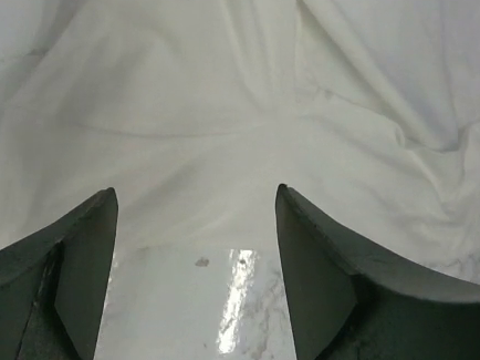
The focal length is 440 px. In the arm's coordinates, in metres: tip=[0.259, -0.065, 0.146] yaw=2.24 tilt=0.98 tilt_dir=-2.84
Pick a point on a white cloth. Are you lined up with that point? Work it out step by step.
White cloth: at (254, 49)
Spot straight below the gripper: (91, 176)
Gap right in the picture ≈ 0.122 m
Gap up in the picture ≈ 0.091 m
Picture right, in the arm's axes = (cos(yaw), sin(yaw)) = (cos(2.24), sin(2.24)) = (-0.620, 0.784)
Picture up, in the arm's axes = (-sin(yaw), cos(yaw)) = (-0.784, -0.620)
Move = gap right * picture right + gap up * picture up = 0.122 * (-0.620, 0.784) + 0.091 * (-0.784, -0.620) = (-0.147, 0.039) m
New position = tip + move = (0.259, -0.065) + (-0.147, 0.039) = (0.112, -0.026) m
Distance to move = sqrt((-0.147)^2 + 0.039^2) = 0.152 m
Lined up (within 0.02 m)? 0.152 >= 0.02, so no
